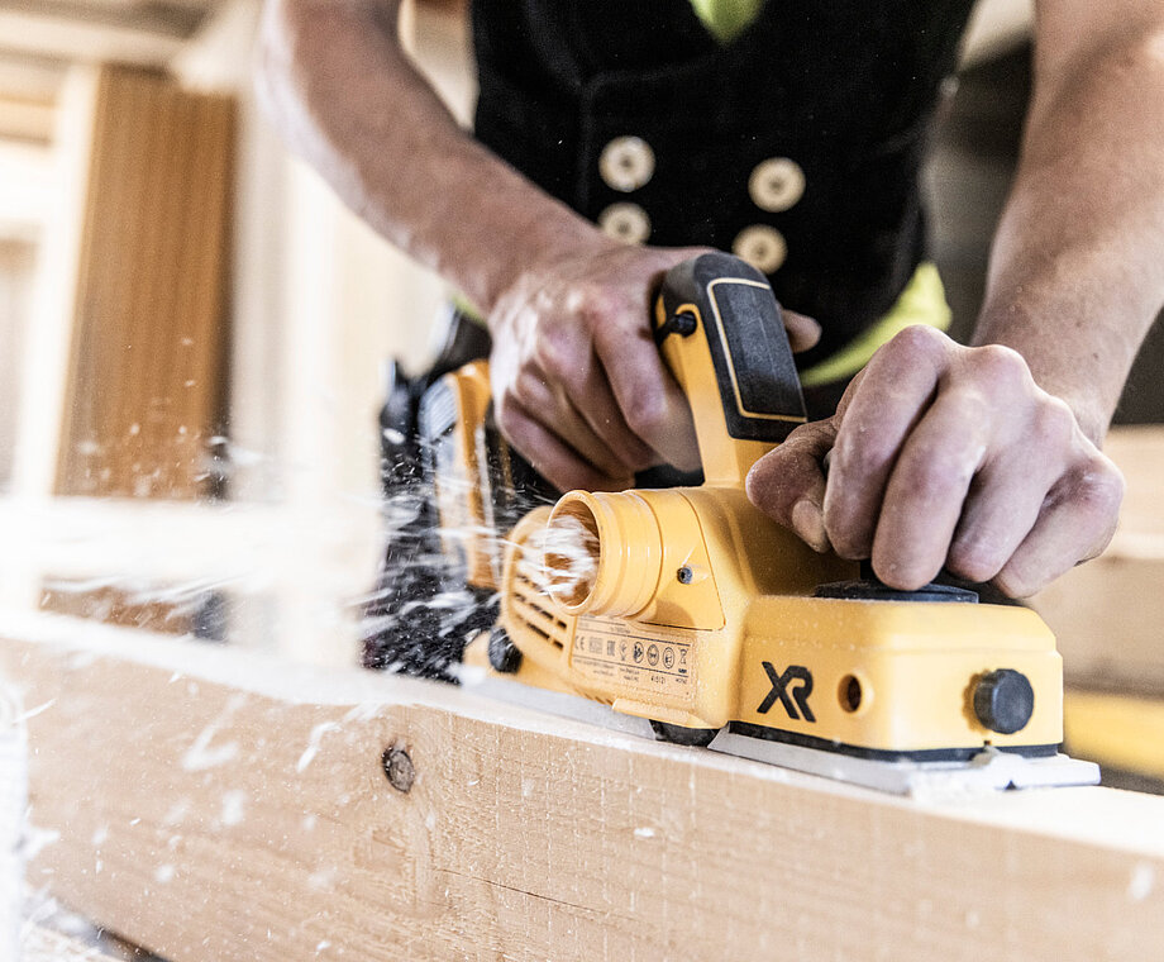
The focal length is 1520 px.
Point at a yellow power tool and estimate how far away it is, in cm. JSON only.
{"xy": [745, 594], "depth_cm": 55.5}
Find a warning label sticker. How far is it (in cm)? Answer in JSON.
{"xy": [634, 656], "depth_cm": 58.5}
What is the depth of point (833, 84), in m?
0.721
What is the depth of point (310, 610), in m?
1.942
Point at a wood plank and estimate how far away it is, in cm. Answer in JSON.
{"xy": [152, 291], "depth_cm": 200.4}
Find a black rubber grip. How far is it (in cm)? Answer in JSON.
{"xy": [738, 342], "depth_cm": 61.0}
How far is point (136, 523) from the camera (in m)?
1.906
